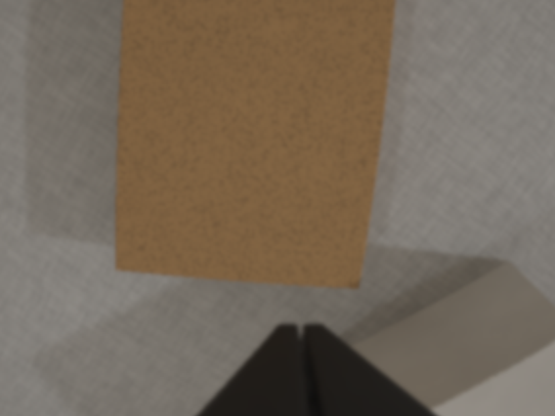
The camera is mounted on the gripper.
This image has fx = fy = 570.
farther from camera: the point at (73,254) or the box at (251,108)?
The point at (73,254) is the more distant one.

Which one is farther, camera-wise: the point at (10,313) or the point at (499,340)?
The more distant is the point at (10,313).

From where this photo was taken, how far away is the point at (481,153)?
The depth is 30.0 cm.

